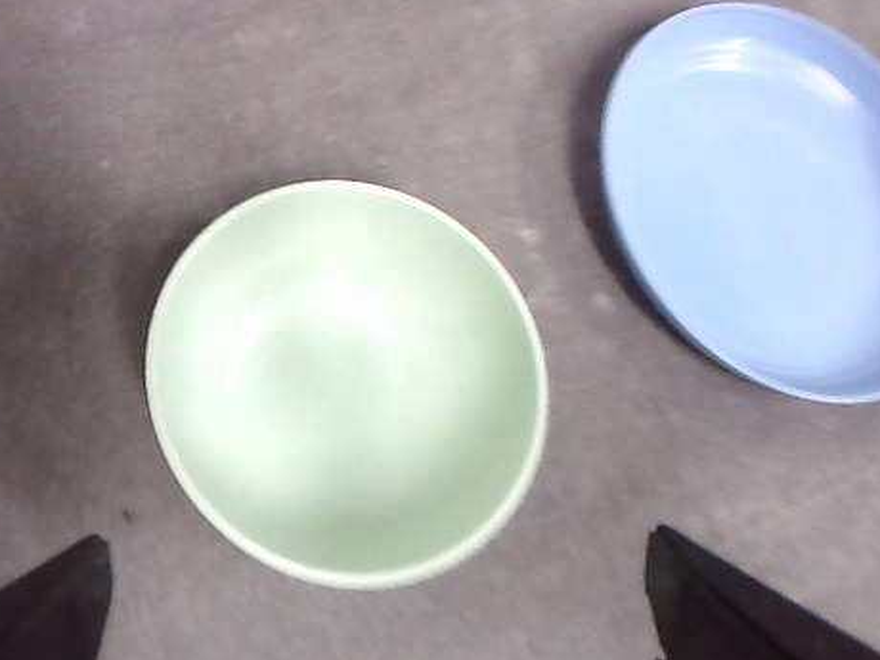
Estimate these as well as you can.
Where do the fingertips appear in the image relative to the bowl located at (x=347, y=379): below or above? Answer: In the image, the fingertips are below the bowl located at (x=347, y=379).
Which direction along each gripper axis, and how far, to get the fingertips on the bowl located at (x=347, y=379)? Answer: Move 1.4 cm left, 5.7 cm down and 20.1 cm forward.
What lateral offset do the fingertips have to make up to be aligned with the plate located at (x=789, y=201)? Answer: About 19.8 cm right, I think.
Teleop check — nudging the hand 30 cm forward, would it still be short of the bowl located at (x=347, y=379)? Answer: No.
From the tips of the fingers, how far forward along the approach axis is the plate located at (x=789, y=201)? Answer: 32.0 cm ahead.
